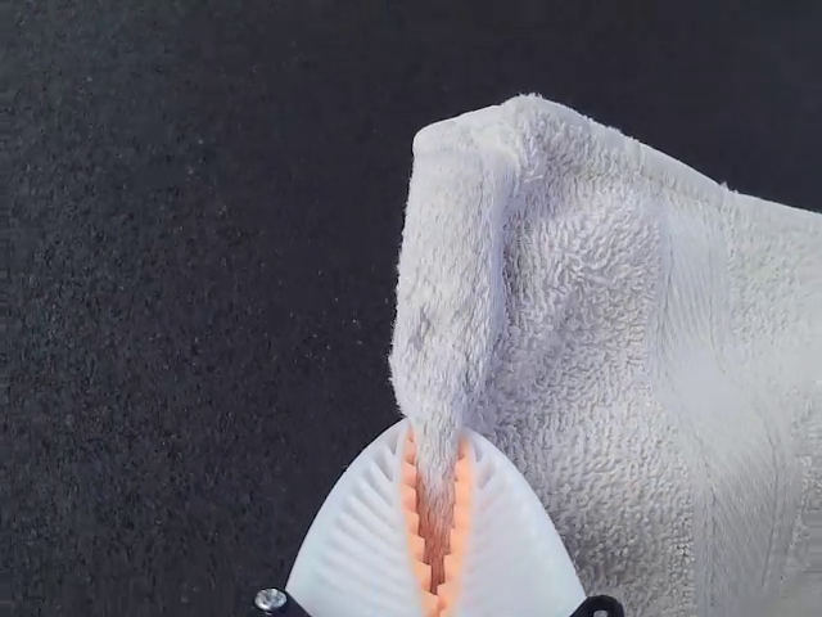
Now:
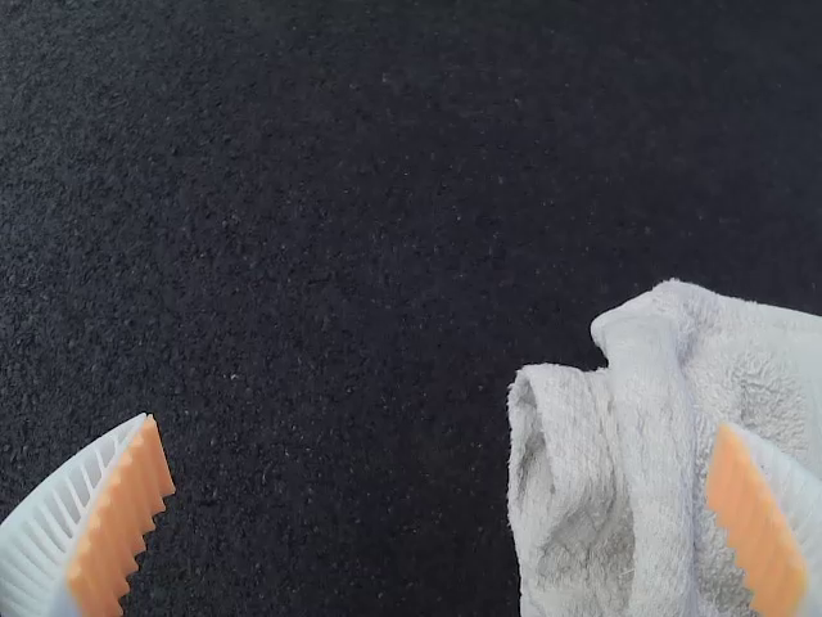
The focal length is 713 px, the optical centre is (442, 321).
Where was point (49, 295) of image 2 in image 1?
out of view
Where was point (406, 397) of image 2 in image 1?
out of view
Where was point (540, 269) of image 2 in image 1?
out of view
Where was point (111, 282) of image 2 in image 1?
out of view
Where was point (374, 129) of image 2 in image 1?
out of view
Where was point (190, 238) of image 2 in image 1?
out of view
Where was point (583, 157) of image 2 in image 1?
out of view
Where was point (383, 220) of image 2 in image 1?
out of view
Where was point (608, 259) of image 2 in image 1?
out of view
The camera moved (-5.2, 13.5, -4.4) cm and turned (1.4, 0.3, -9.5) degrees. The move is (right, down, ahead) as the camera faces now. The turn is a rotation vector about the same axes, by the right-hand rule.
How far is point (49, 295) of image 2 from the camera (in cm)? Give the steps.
Same point in image 1: out of view, so can't triangulate
Depth ≈ 16.3 cm
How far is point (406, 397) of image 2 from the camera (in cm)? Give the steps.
Same point in image 1: out of view, so can't triangulate
Depth ≈ 17.1 cm
